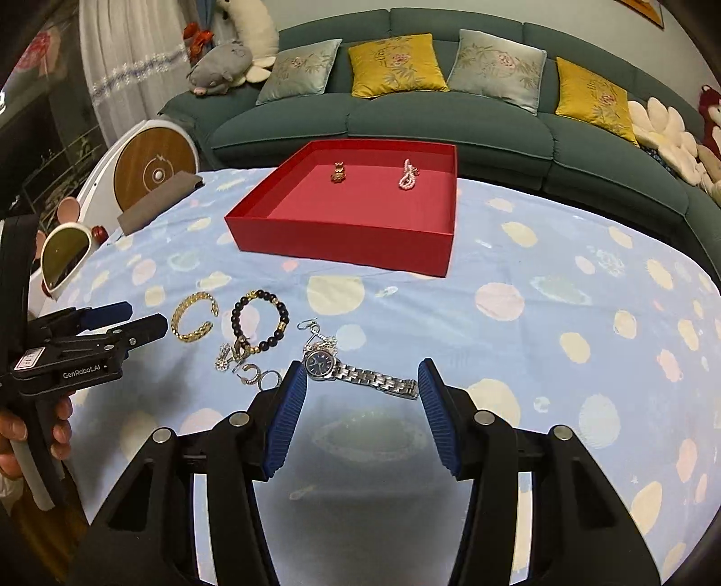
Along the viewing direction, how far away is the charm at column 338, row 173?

The camera sees the charm at column 338, row 173 at a depth of 399 millimetres.

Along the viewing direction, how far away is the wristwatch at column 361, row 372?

The camera sees the wristwatch at column 361, row 372 at a depth of 197 millimetres.

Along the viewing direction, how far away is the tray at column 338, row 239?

The camera sees the tray at column 338, row 239 at a depth of 252 millimetres.

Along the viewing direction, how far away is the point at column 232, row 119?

The camera sees the point at column 232, row 119 at a depth of 1029 millimetres.

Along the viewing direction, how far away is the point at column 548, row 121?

The camera sees the point at column 548, row 121 at a depth of 702 millimetres.

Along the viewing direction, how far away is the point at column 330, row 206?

The camera sees the point at column 330, row 206 at a depth of 352 millimetres.

